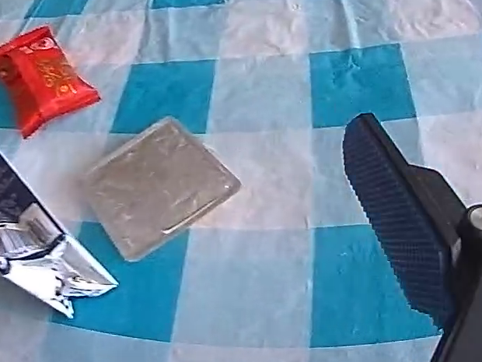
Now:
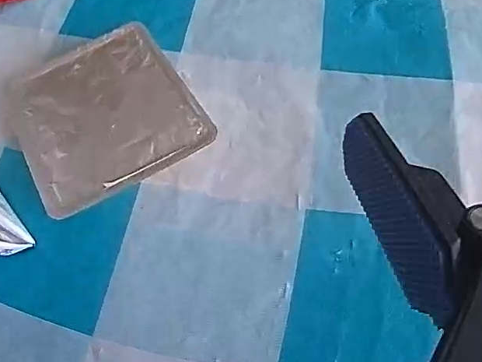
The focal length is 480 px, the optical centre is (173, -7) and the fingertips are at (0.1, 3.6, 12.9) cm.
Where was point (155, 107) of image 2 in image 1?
[193, 173]
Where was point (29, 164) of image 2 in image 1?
[106, 229]
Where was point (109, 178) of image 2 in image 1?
[166, 227]
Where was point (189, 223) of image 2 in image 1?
[230, 251]
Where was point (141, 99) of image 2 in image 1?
[181, 170]
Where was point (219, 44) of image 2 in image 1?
[234, 123]
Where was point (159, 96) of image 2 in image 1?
[195, 166]
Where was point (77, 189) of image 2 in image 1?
[144, 239]
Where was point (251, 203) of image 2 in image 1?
[273, 230]
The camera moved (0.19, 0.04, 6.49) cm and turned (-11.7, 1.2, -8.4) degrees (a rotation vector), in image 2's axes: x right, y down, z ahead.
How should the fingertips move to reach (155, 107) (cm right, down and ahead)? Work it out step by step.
Same point in image 1: (193, 173)
Lens distortion: too large to triangulate
Estimated depth ≈ 16.6 cm
Right of the camera = (x − centre x) × depth / focal length = (155 − 173) × 16.6 / 480 = -0.6 cm
Down from the camera = (y − centre y) × depth / focal length = (107 − (-7)) × 16.6 / 480 = 3.9 cm
Offset = (right, down, depth) − fingertips = (-0.6, 3.9, 16.6) − (0.1, 3.6, 12.9) = (-0.7, 0.3, 3.7) cm
Between the fingers? no
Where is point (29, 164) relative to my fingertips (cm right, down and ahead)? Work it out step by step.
Same point in image 1: (106, 229)
Lens distortion: too large to triangulate
Estimated depth ≈ 15.4 cm
Right of the camera ≈ -5.0 cm
Down from the camera ≈ 6.0 cm
Offset = (right, down, depth) − fingertips = (-5.0, 6.0, 15.4) − (0.1, 3.6, 12.9) = (-5.1, 2.4, 2.5) cm
Between the fingers? no
